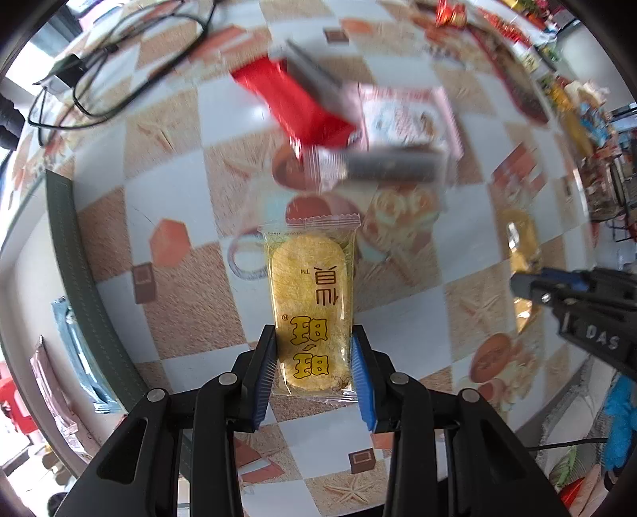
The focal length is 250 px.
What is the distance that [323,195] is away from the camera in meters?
0.16

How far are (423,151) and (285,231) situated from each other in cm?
12.2

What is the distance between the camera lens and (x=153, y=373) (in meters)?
0.15

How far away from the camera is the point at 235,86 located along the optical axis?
0.474 feet

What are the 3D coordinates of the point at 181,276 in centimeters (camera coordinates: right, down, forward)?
(-8.9, 0.4, 14.8)

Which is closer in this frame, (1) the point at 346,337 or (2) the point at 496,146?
(1) the point at 346,337

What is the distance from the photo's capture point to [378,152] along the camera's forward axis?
0.15 meters

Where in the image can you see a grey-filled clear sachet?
(382, 167)

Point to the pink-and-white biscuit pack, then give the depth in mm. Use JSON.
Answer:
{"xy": [402, 115], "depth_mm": 148}

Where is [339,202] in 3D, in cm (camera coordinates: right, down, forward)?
(1.7, -4.5, 15.8)

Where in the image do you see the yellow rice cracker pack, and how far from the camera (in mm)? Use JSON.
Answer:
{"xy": [311, 306], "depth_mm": 108}

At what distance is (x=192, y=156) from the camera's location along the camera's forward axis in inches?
5.68

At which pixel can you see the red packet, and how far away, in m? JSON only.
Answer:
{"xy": [294, 107], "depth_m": 0.137}

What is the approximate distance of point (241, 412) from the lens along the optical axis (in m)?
0.06

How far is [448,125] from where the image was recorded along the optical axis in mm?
148

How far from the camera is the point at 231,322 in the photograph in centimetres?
15.2

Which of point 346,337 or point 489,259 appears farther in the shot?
point 489,259

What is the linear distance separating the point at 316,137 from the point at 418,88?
0.11m

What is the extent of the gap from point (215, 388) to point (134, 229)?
14.3 centimetres

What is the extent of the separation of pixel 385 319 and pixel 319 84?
7.10 inches
